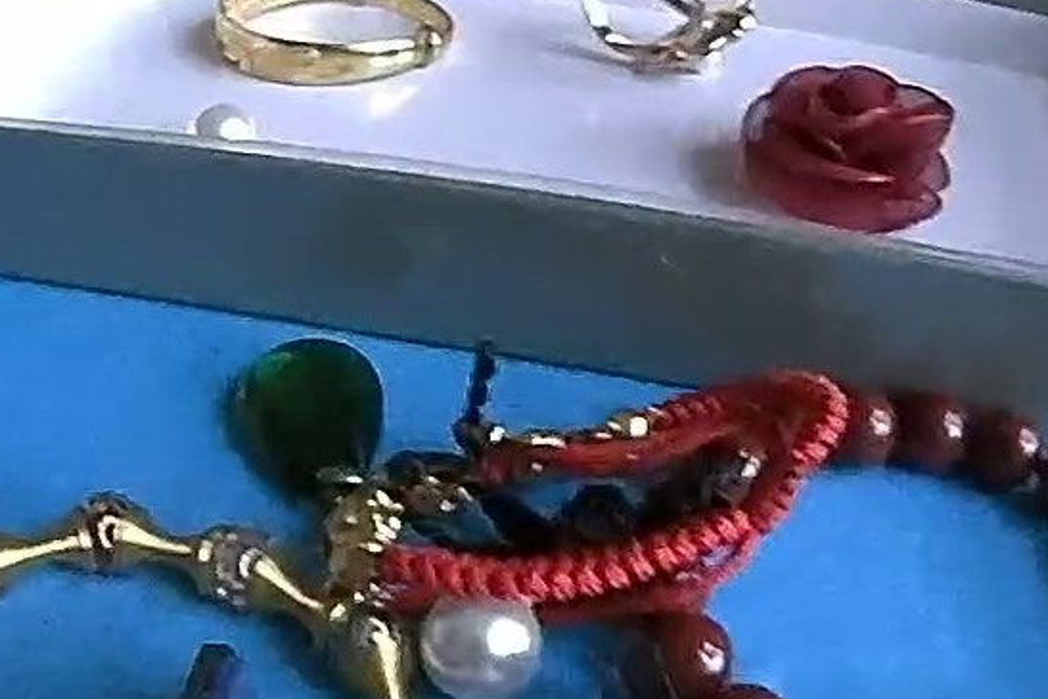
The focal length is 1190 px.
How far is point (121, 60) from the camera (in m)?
0.280
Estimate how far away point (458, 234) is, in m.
0.173
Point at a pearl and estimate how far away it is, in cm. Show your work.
Location: (481, 652)
Edges: (418, 654), (543, 654)
Size in pixels = 543 − 418 = 125 px
Physical size ≈ 1.4 cm
Distance = focal length × physical size ÷ size in pixels = 1190 × 1.4 ÷ 125 = 13.3 cm
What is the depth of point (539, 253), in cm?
17.2
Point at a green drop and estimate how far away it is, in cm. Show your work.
Location: (309, 412)
Edges: (241, 455), (377, 371)
Size in pixels = √((377 − 241)² + (455 − 371)²) = 160 px
Physical size ≈ 2.3 cm
Distance = focal length × physical size ÷ size in pixels = 1190 × 2.3 ÷ 160 = 17.1 cm
